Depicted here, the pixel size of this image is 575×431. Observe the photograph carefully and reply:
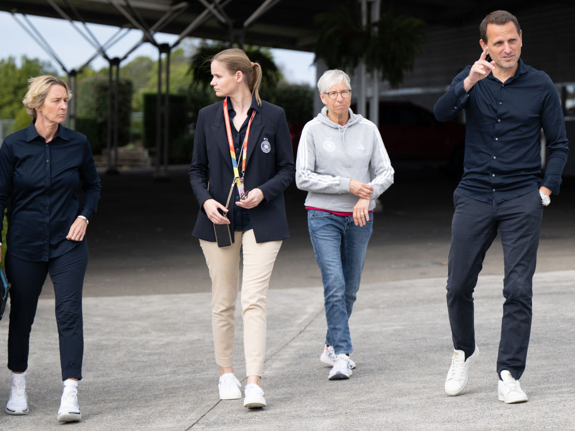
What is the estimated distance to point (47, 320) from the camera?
1300cm

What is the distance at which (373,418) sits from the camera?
7.59 metres

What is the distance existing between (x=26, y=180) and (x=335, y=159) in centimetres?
207

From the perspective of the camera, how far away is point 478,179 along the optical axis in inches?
315

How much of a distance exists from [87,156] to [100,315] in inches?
212

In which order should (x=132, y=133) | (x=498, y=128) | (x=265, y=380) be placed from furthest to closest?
(x=132, y=133)
(x=265, y=380)
(x=498, y=128)

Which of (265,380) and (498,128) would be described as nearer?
(498,128)

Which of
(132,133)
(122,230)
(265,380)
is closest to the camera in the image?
(265,380)

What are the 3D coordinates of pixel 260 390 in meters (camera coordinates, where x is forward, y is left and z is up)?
(7.98, 0.14, -0.90)

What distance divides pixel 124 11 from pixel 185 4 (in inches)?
208

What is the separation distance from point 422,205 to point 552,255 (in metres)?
13.4

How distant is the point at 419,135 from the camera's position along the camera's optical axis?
4411cm

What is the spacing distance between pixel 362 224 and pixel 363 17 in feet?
64.5

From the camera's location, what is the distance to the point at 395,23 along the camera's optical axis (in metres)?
28.0

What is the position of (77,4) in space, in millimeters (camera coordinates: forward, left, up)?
(50144, 6730, 6790)

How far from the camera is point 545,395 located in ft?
26.4

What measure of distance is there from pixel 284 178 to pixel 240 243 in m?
0.47

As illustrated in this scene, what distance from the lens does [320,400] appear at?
8.39 meters

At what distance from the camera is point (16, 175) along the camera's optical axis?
7942 millimetres

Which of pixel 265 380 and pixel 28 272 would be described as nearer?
pixel 28 272

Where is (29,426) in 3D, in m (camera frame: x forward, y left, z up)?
(7.80, 1.29, -1.06)

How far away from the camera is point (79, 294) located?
318 inches
